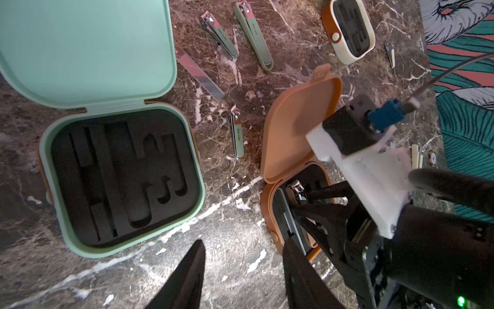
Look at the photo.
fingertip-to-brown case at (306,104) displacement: Right: 63 millimetres; up: 49 millimetres; forward: 108 millimetres
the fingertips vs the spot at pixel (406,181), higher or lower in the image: Lower
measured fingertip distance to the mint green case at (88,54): 164 millimetres
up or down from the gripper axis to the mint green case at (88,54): Up
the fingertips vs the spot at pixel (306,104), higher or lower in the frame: Lower
